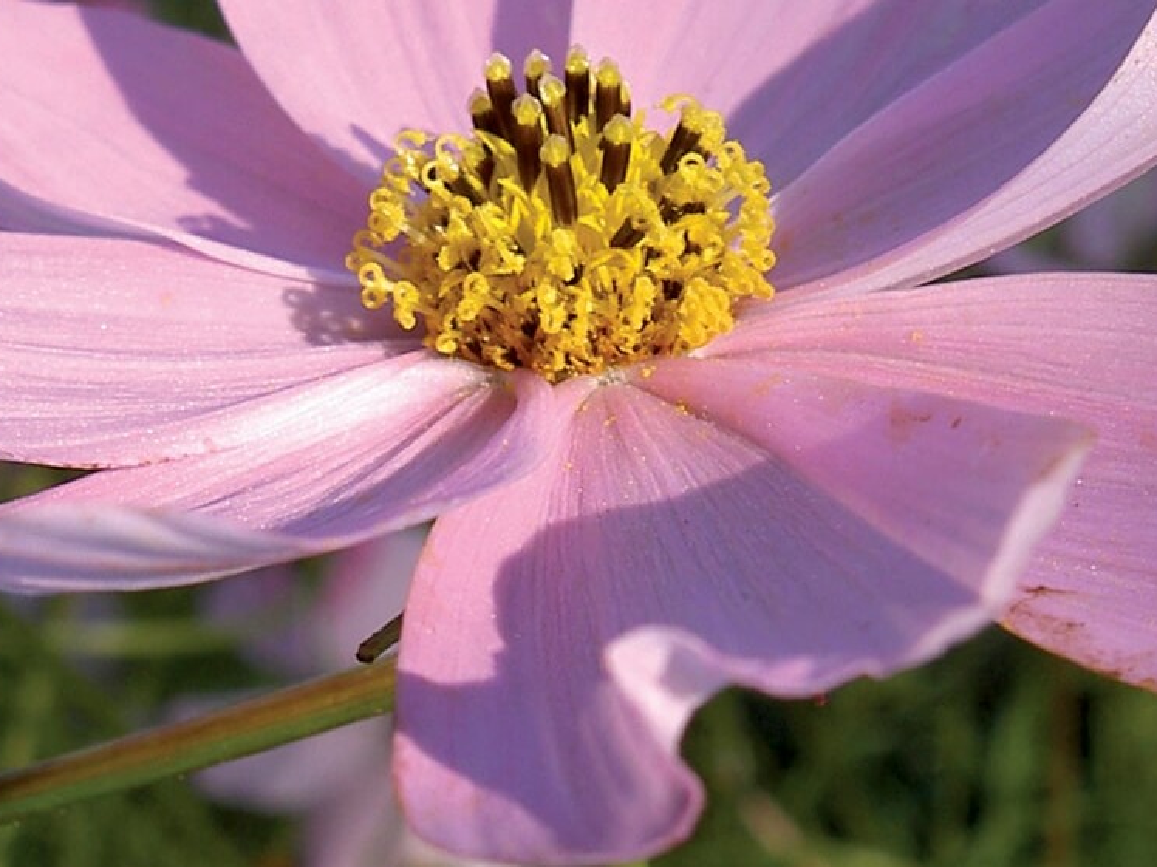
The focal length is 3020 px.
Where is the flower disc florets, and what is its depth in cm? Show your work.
Position in the image: (566, 227)
Edges: (356, 235), (769, 220)
Size in the image = √((769 - 356)² + (235 - 220)²) = 413 px
Actual size ≈ 1.4 cm
Distance from the camera = focal length · actual size / size in the image = 3020 · 1.4 / 413 = 10.2 cm
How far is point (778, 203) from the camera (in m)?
0.10
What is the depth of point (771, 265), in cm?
10.1
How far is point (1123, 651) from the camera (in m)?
0.08
